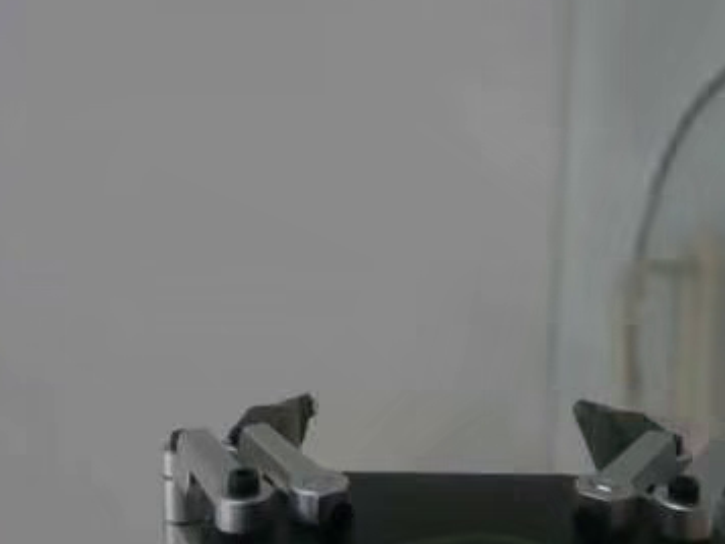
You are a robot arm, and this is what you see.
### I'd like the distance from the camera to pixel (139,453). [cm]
71.6

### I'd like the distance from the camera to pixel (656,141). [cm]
44.1

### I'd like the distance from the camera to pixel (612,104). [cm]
52.5

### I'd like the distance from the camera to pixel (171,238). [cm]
70.0

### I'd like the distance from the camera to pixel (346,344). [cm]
69.2

